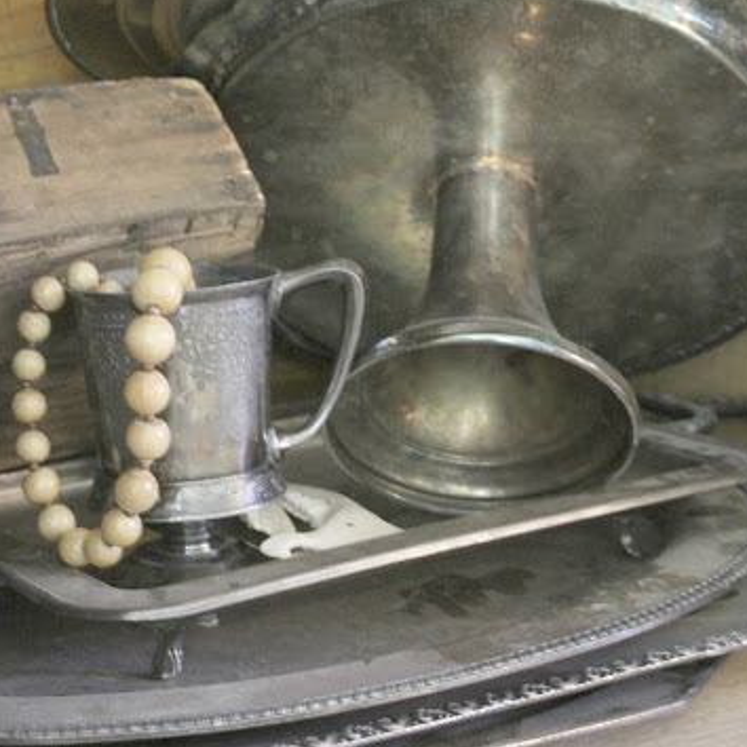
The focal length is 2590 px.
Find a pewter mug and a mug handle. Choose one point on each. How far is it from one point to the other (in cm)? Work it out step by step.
Pewter mug: at (209, 387), depth ~ 99.9 cm
Mug handle: at (347, 334), depth ~ 106.2 cm
Gap across the image ~ 5.6 cm
Depth gap = 106.2 - 99.9 = 6.3 cm
Straight-line distance = sqrt(gap across the image**2 + depth gap**2) = sqrt(5.6**2 + 6.3**2) = 8.4 cm
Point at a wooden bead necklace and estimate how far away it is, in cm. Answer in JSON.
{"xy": [140, 399], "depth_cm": 97.2}
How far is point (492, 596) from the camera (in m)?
1.060
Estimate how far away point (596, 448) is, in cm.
116.3
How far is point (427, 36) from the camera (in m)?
1.133
